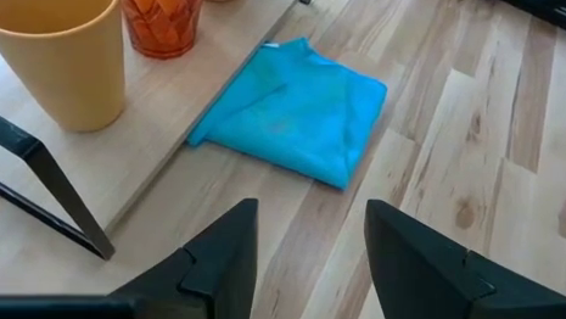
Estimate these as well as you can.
How far does the camera sit from pixel <324, 220> (centimeters)? Return JSON.
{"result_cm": 37.4}
Which would the camera see as farther away: pixel <538, 9> or pixel <69, 275>? Return JSON.
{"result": "pixel <538, 9>"}
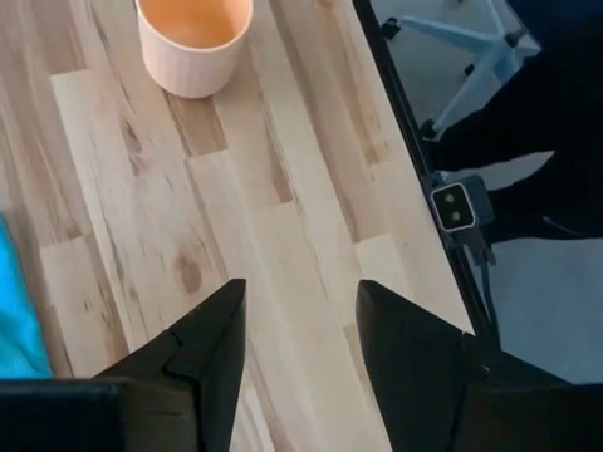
How far does the camera sit from pixel <325, 129> (centimeters)? Return JSON.
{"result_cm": 41.3}
Which would the camera see as farther away: pixel <292, 296> or pixel <102, 251>? Return JSON.
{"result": "pixel <292, 296>"}
